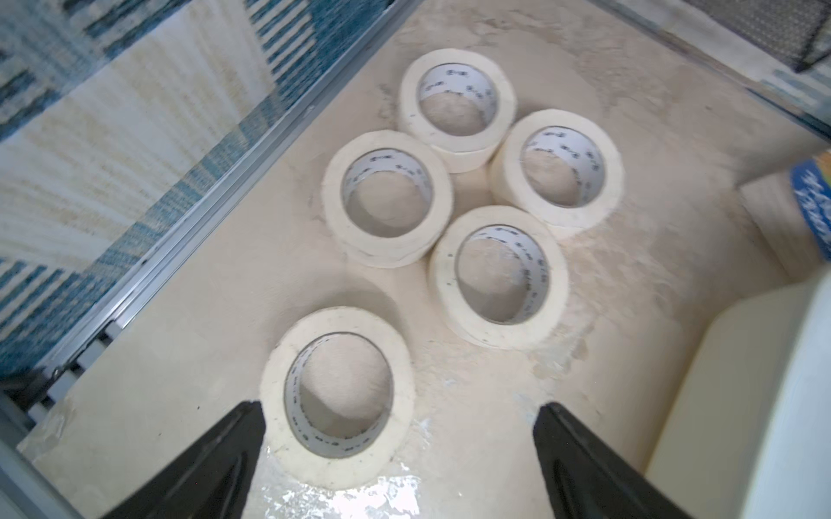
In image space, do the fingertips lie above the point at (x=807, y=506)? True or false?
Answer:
true
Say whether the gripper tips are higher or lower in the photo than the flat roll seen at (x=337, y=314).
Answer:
lower
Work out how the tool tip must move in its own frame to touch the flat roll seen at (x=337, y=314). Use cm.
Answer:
left by 5.2 centimeters; down by 5.3 centimeters; forward by 11.9 centimeters
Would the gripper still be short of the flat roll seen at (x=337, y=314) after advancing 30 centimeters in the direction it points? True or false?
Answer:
false
